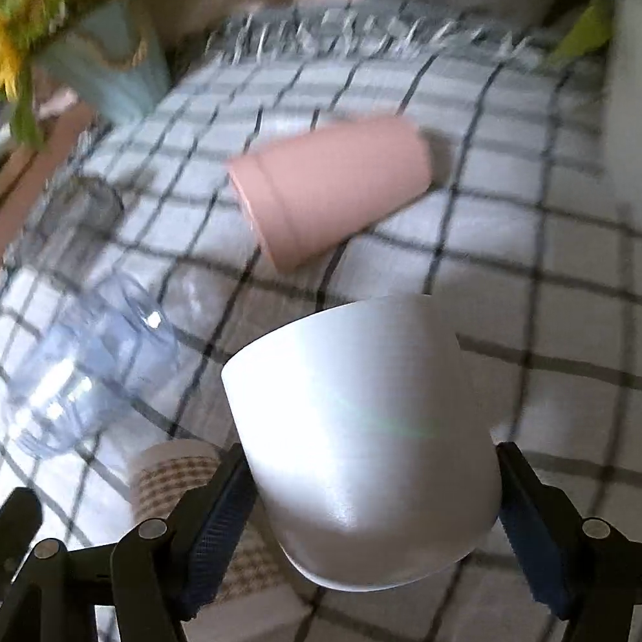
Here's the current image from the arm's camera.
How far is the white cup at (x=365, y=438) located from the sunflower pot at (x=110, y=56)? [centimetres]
45.1 centimetres
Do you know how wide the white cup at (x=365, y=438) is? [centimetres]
5.7 centimetres
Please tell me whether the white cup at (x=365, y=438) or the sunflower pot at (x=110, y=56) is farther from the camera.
the sunflower pot
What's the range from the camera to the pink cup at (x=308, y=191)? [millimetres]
188 millimetres
